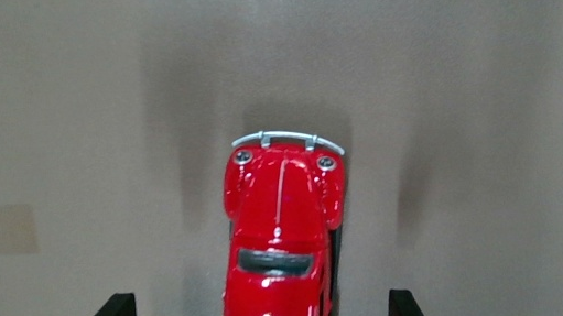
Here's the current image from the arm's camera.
Work out how the tool tip must move in its own frame to touch the toy at 284,184.
(A) 0.3 inches to the right, 1.9 inches up, 0.5 inches back
(B) 0.3 inches to the right, 1.9 inches down, 0.5 inches back
Answer:
(A) 0.3 inches to the right, 1.9 inches up, 0.5 inches back
